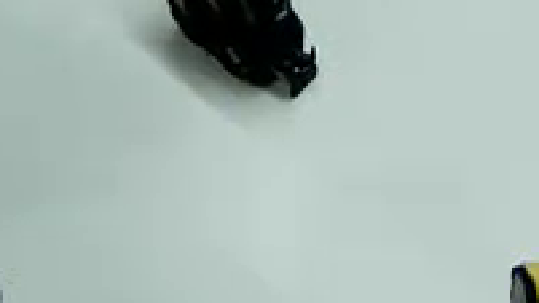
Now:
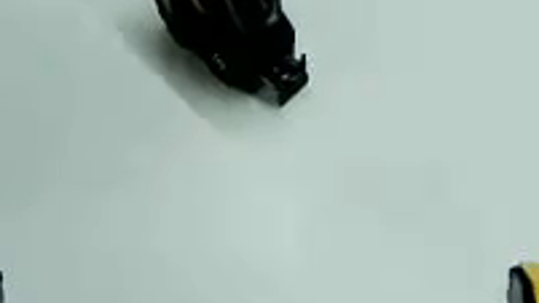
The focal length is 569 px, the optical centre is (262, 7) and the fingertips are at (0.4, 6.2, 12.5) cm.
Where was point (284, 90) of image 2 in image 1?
[295, 82]
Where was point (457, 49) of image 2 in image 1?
[458, 42]
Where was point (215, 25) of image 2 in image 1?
[229, 21]
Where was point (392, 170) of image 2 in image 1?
[401, 158]
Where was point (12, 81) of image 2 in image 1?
[25, 83]
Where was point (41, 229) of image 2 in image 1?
[46, 229]
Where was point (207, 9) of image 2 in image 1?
[222, 6]
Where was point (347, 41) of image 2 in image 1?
[351, 40]
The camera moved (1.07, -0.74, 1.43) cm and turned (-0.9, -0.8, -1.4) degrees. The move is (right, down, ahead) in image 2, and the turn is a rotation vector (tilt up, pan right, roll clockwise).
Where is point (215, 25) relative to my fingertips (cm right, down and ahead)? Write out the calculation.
In image 1: (229, 21)
Lens distortion: small
With the camera's turn undone = (229, 21) rotated by (0.9, 0.8, 1.4) degrees = (237, 11)
Shift in x = 237 − 215 = 22 px
Pixels from centre = 237 − 262 = -25 px
Depth = (focal length × move right − pixels from centre × move ahead) ÷ shift = (569 × 1.07 − (-25) × 1.43) ÷ 22 = (608.83 − (-35.75)) ÷ 22 = 644.58 ÷ 22 = 29.3 cm
Right of the camera = (x − centre x) × depth ÷ focal length = (215 − 262) × 29.3 ÷ 569 = -2.4 cm
Down from the camera = (y − centre y) × depth ÷ focal length = (25 − 7) × 29.3 ÷ 569 = 0.9 cm
From the fingertips = (right, down, depth) − fingertips = (-2.4, 0.9, 29.3) − (0.4, 6.2, 12.5) = (-2.8, -5.3, 16.8) cm
Would the fingertips close on that exact spot? no
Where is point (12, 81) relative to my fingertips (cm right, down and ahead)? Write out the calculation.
In image 1: (25, 83)
Lens distortion: too large to triangulate
Depth by eye ≈ 33.6 cm
Right of the camera ≈ -16.0 cm
Down from the camera ≈ 4.7 cm
From the fingertips = (right, down, depth) − fingertips = (-16.0, 4.7, 33.6) − (0.4, 6.2, 12.5) = (-16.4, -1.5, 21.1) cm
Would the fingertips close on that exact spot? no
